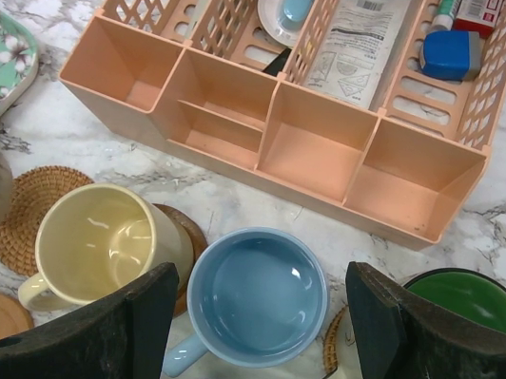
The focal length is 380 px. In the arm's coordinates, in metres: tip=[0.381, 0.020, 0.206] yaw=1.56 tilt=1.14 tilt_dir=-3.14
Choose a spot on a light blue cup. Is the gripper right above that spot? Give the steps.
Light blue cup: pixel (259, 297)
Where the gripper would land: (272, 298)
Gap right in the picture ≈ -0.012 m
Gap up in the picture ≈ 0.000 m
Picture right, in the arm's axes = (cos(yaw), sin(yaw)) = (cos(1.56), sin(1.56)) = (0.011, 1.000)
Picture up, in the arm's axes = (-sin(yaw), cos(yaw)) = (-1.000, 0.011)
Move = gap right × picture right + gap up × picture up = -0.012 × (0.011, 1.000) + 0.000 × (-1.000, 0.011) = (0.000, -0.012) m
Goal = tip + move = (0.381, 0.020) + (0.000, -0.012) = (0.381, 0.008) m
Length of the move = √(0.000² + (-0.012)²) = 0.012 m
Lined up (within 0.02 m)? 0.012 < 0.02, so yes
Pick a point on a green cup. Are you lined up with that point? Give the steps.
Green cup: pixel (463, 292)
Where the gripper would land: (272, 298)
Gap right in the picture ≈ 0.129 m
Gap up in the picture ≈ -0.003 m
Picture right, in the arm's axes = (cos(yaw), sin(yaw)) = (cos(1.56), sin(1.56)) = (0.011, 1.000)
Picture up, in the arm's axes = (-sin(yaw), cos(yaw)) = (-1.000, 0.011)
Move = gap right × picture right + gap up × picture up = 0.129 × (0.011, 1.000) + (-0.003) × (-1.000, 0.011) = (0.004, 0.129) m
Goal = tip + move = (0.381, 0.020) + (0.004, 0.129) = (0.385, 0.149) m
Length of the move = √(0.004² + 0.129²) = 0.129 m
Lined up (within 0.02 m)? 0.129 ≥ 0.02, so no
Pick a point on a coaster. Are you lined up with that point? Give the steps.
Coaster: pixel (41, 187)
Where the gripper would land: (272, 298)
Gap right in the picture ≈ -0.220 m
Gap up in the picture ≈ 0.106 m
Picture right, in the arm's axes = (cos(yaw), sin(yaw)) = (cos(1.56), sin(1.56)) = (0.011, 1.000)
Picture up, in the arm's axes = (-sin(yaw), cos(yaw)) = (-1.000, 0.011)
Move = gap right × picture right + gap up × picture up = -0.220 × (0.011, 1.000) + 0.106 × (-1.000, 0.011) = (-0.108, -0.219) m
Goal = tip + move = (0.381, 0.020) + (-0.108, -0.219) = (0.273, -0.199) m
Length of the move = √((-0.108)² + (-0.219)²) = 0.244 m
Lined up (within 0.02 m)? 0.244 ≥ 0.02, so no
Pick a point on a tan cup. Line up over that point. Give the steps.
Tan cup: pixel (102, 237)
Where the gripper would land: (272, 298)
Gap right in the picture ≈ -0.140 m
Gap up in the picture ≈ 0.047 m
Picture right, in the arm's axes = (cos(yaw), sin(yaw)) = (cos(1.56), sin(1.56)) = (0.011, 1.000)
Picture up, in the arm's axes = (-sin(yaw), cos(yaw)) = (-1.000, 0.011)
Move = gap right × picture right + gap up × picture up = -0.140 × (0.011, 1.000) + 0.047 × (-1.000, 0.011) = (-0.049, -0.139) m
Goal = tip + move = (0.381, 0.020) + (-0.049, -0.139) = (0.332, -0.119) m
Length of the move = √((-0.049)² + (-0.139)²) = 0.147 m
Lined up before moving (within 0.02 m)? 0.147 ≥ 0.02, so no
